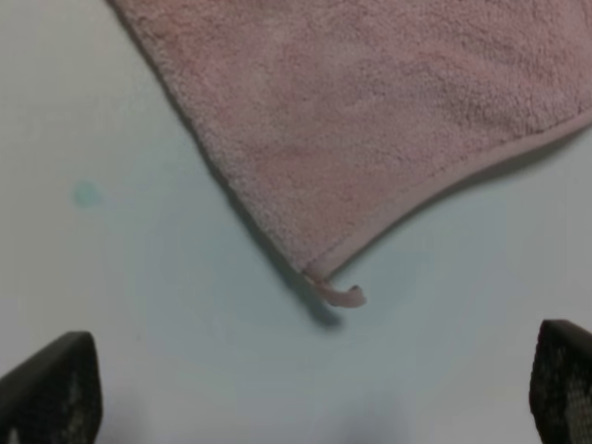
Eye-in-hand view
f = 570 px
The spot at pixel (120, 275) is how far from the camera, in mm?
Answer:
197 mm
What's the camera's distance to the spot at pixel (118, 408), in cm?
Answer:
20.4 cm
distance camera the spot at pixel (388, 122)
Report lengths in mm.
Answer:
200 mm
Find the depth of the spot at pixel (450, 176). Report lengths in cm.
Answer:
20.3 cm
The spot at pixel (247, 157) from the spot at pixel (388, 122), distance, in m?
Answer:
0.052 m
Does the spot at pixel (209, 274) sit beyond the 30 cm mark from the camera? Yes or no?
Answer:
no
